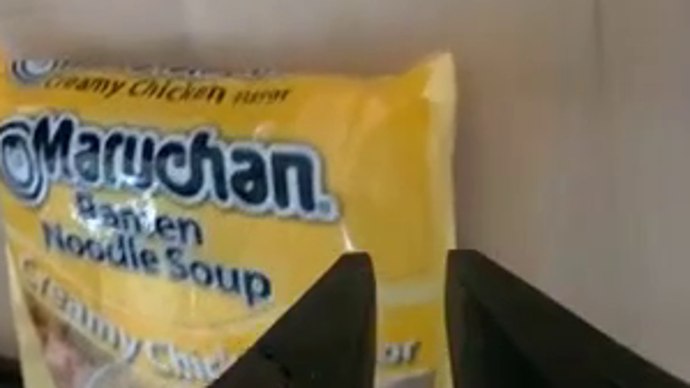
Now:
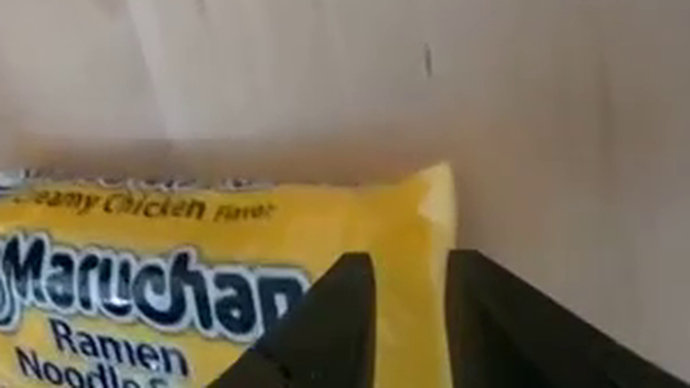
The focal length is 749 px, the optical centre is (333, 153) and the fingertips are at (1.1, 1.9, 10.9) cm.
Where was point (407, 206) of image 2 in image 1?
[411, 91]
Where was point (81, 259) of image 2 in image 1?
[107, 138]
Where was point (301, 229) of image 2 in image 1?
[312, 112]
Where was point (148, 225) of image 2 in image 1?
[171, 107]
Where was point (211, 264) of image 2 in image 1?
[228, 141]
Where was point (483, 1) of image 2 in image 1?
out of view
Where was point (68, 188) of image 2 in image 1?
[95, 74]
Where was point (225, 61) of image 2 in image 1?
out of view
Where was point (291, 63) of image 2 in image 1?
out of view
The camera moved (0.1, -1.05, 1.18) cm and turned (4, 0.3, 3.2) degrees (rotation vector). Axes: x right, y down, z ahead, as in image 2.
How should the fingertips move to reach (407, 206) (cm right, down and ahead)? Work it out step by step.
Same point in image 1: (411, 91)
Lens distortion: small
Without the rotation = (411, 91) rotated by (-4, -0.3, -3.2) degrees = (405, 139)
Shift in y = 139 - 206 = -67 px
Pixels from centre = 139 - 153 = -14 px
Depth = (focal length * move down - pixels from centre * move ahead) / shift = (749 * (-1.05) - (-14) * 1.18) / (-67) = (-786.45 - (-16.52)) / (-67) = -769.93 / (-67) = 11.5 cm
Right of the camera = (x - centre x) * depth / focal length = (407 - 333) * 11.5 / 749 = 1.1 cm
Down from the camera = (y - centre y) * depth / focal length = (206 - 153) * 11.5 / 749 = 0.8 cm
From the fingertips = (right, down, depth) - fingertips = (1.1, 0.8, 11.5) - (1.1, 1.9, 10.9) = (0.0, -1.1, 0.6) cm
Would the fingertips close on that exact spot? maybe
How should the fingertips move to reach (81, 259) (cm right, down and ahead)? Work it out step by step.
Same point in image 1: (107, 138)
Lens distortion: small
Without the rotation = (107, 138) rotated by (-4, -0.3, -3.2) degrees = (103, 203)
Shift in y = 203 - 259 = -56 px
Pixels from centre = 203 - 153 = 50 px
Depth = (focal length * move down - pixels from centre * move ahead) / shift = (749 * (-1.05) - 50 * 1.18) / (-56) = (-786.45 - 59) / (-56) = -845.45 / (-56) = 15.1 cm
Right of the camera = (x - centre x) * depth / focal length = (81 - 333) * 15.1 / 749 = -5.1 cm
Down from the camera = (y - centre y) * depth / focal length = (259 - 153) * 15.1 / 749 = 2.1 cm
From the fingertips = (right, down, depth) - fingertips = (-5.1, 2.1, 15.1) - (1.1, 1.9, 10.9) = (-6.2, 0.2, 4.2) cm
Would the fingertips close on that exact spot? no
